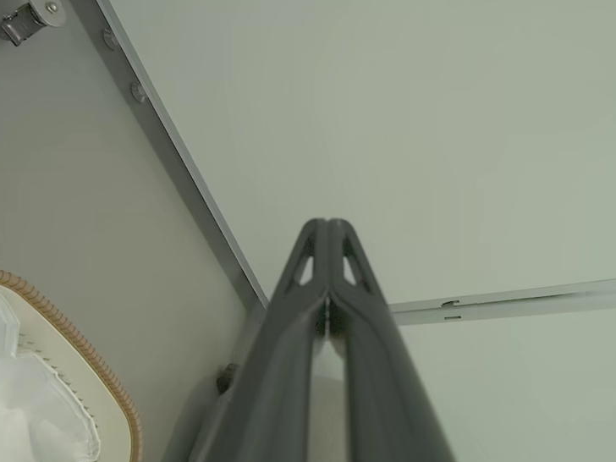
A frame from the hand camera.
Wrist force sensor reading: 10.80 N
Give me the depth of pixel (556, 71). around 0.553 meters
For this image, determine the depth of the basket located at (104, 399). around 0.450 meters
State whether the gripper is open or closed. Closed
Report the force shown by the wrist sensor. 10.80 N
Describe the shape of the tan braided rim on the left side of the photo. The visible part of the rim is curved, like an arc.
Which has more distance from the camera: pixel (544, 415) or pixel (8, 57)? pixel (544, 415)
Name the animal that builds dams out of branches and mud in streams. The beaver builds dams out of branches and mud in streams.
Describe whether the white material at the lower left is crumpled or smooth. Crumpled
